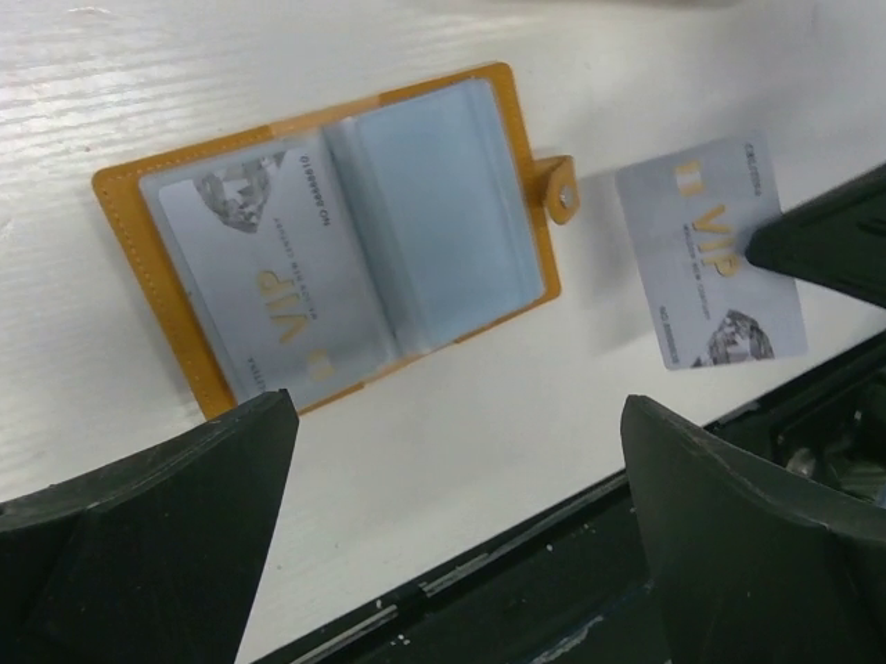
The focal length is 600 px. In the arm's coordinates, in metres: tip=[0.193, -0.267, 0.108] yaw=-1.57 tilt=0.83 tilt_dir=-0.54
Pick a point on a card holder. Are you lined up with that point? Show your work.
Card holder: pixel (334, 234)
Going straight down, the gripper lands at: (352, 339)
Offset right in the image ≈ -0.005 m
Offset up in the image ≈ 0.039 m
Image right, in the arm's axes = (cos(yaw), sin(yaw)) = (cos(-1.57), sin(-1.57)) = (0.001, -1.000)
Image up, in the arm's axes = (-sin(yaw), cos(yaw)) = (1.000, 0.001)
Move = offset right × image right + offset up × image up = -0.005 × (0.001, -1.000) + 0.039 × (1.000, 0.001) = (0.039, 0.005) m
New position = tip + move = (0.193, -0.267) + (0.039, 0.005) = (0.232, -0.262) m
Distance to move = √(0.039² + 0.005²) = 0.039 m
Lined up (within 0.02 m)? 0.039 ≥ 0.02, so no
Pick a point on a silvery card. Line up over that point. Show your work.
Silvery card: pixel (697, 194)
Going straight down, the gripper lands at: (352, 339)
Offset right in the image ≈ 0.107 m
Offset up in the image ≈ 0.053 m
Image right, in the arm's axes = (cos(yaw), sin(yaw)) = (cos(-1.57), sin(-1.57)) = (0.001, -1.000)
Image up, in the arm's axes = (-sin(yaw), cos(yaw)) = (1.000, 0.001)
Move = offset right × image right + offset up × image up = 0.107 × (0.001, -1.000) + 0.053 × (1.000, 0.001) = (0.053, -0.107) m
New position = tip + move = (0.193, -0.267) + (0.053, -0.107) = (0.246, -0.374) m
Distance to move = √(0.053² + (-0.107)²) = 0.119 m
Lined up already (within 0.02 m)? 0.119 ≥ 0.02, so no
